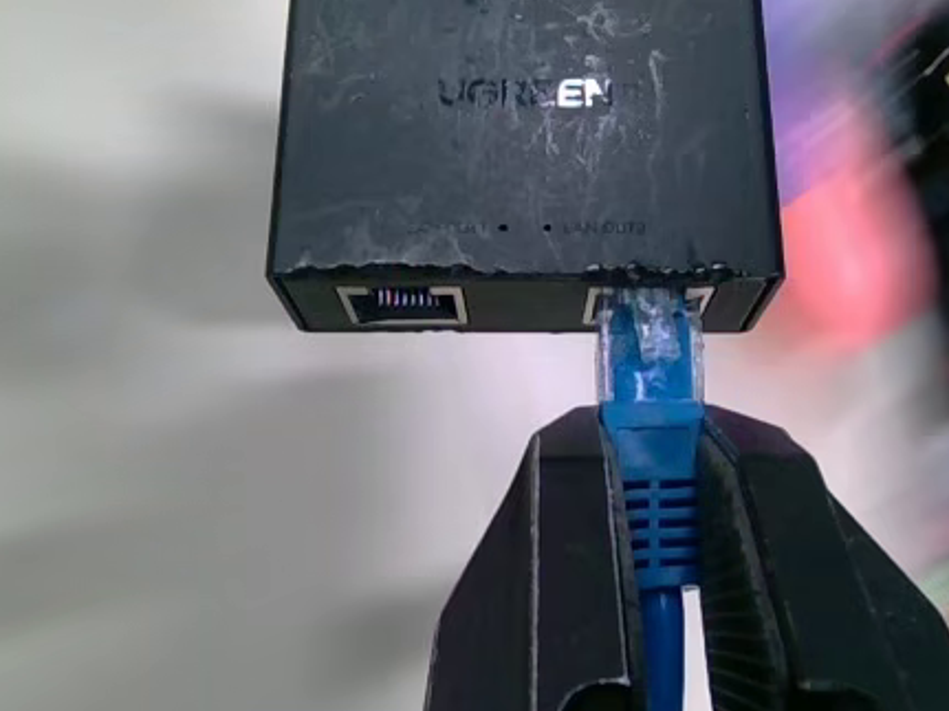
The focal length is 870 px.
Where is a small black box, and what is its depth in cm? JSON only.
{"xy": [525, 130], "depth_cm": 9.5}
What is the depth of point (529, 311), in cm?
9.9
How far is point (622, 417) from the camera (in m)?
0.09
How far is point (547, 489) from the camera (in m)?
0.08
